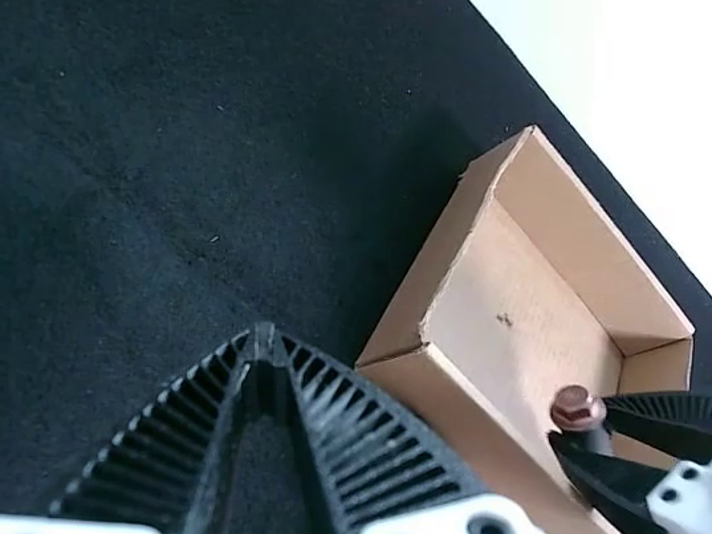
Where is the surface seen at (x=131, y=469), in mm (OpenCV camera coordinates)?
(-33, 30, 87)

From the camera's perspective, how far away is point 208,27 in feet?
1.051

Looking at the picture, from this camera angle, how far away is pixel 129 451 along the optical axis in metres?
0.090

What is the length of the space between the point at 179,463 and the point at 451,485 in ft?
0.132

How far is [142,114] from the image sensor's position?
0.276m

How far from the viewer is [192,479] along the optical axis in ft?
0.287

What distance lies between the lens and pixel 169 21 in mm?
306

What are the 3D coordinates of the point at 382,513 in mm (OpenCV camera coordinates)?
(4, 34, 82)

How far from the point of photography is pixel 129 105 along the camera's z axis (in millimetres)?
274

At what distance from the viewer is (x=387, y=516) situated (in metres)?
0.081

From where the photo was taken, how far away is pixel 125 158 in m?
0.262

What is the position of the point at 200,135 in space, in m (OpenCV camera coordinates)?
(-0.075, -0.064, 0.290)

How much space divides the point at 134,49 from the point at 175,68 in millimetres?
20

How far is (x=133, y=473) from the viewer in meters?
0.086
